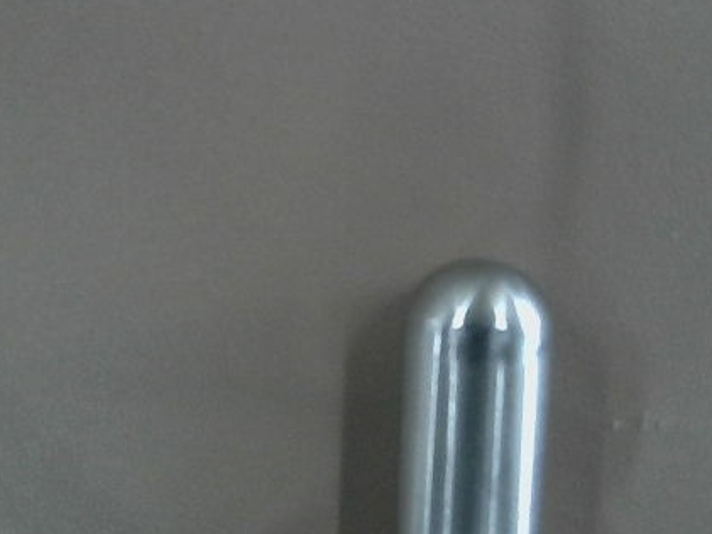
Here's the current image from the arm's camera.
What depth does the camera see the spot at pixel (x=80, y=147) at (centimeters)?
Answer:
Somewhere near 13.8 centimeters.
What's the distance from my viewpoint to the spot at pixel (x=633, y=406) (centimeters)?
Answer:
Somewhere near 14.5 centimeters.
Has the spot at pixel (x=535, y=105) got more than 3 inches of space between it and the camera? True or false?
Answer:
True
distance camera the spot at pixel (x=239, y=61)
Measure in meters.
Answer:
0.133 meters from the camera.
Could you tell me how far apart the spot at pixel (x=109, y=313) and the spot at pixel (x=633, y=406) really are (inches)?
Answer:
3.9 inches
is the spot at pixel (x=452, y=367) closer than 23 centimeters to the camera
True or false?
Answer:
True
